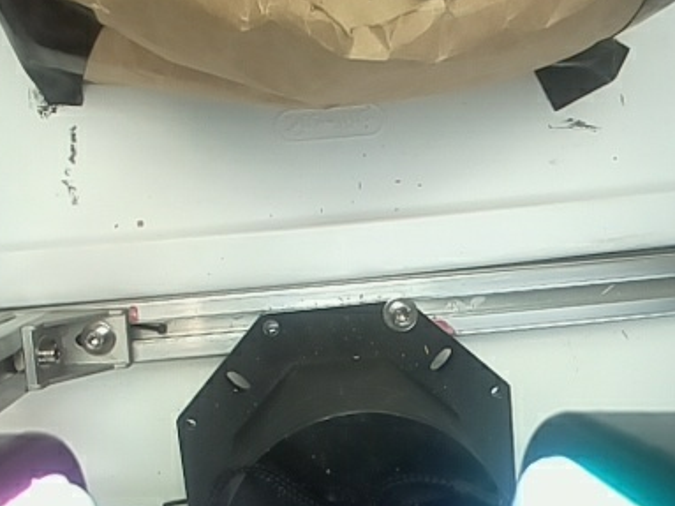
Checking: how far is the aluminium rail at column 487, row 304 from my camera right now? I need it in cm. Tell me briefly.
Somewhere near 27.1 cm.
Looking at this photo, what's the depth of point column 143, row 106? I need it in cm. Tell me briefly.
The depth is 25.9 cm.
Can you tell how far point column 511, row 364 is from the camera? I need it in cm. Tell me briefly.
Point column 511, row 364 sits about 27.3 cm away.
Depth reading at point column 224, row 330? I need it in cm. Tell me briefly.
26.1 cm from the camera.
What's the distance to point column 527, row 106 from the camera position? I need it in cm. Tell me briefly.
Roughly 26.8 cm from the viewpoint.
